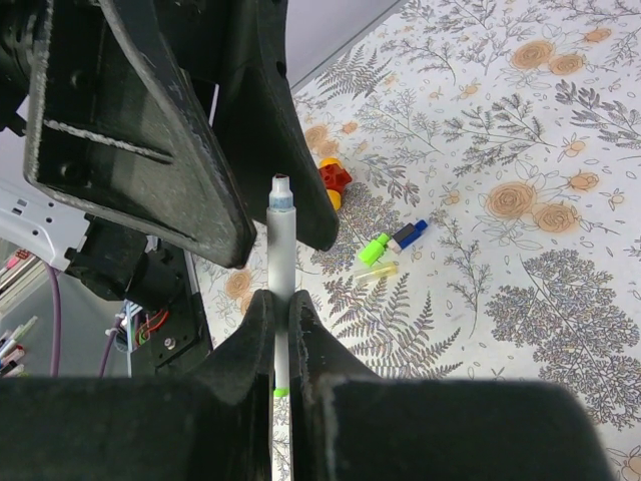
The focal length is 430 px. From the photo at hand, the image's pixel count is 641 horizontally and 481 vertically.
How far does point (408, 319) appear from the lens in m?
0.386

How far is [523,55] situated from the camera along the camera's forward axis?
18.70 inches

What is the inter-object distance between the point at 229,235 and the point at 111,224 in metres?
0.406

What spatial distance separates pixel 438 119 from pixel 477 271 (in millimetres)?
193

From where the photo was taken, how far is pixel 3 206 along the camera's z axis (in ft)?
1.313

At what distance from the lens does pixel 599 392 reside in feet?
0.967

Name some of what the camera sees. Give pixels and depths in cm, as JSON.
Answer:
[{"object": "dark blue tube cap", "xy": [407, 233], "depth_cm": 41.8}, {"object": "white-barrelled pen", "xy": [282, 235], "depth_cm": 13.1}, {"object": "bright green tube cap", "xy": [374, 251], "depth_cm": 42.8}]

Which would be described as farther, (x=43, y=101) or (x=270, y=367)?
(x=43, y=101)

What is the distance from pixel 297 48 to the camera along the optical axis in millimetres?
732

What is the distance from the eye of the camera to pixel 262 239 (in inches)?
20.75

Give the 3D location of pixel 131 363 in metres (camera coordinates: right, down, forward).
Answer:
(-0.242, 0.157, 0.534)

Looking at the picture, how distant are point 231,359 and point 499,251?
13.31 inches

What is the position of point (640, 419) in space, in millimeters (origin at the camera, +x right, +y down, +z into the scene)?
(195, 110, 279)

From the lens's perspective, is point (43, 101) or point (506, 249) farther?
point (506, 249)

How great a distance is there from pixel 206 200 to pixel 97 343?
57.7 centimetres

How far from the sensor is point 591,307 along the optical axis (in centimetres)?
32.3

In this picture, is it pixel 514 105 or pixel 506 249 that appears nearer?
pixel 506 249

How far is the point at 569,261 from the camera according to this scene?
1.135ft
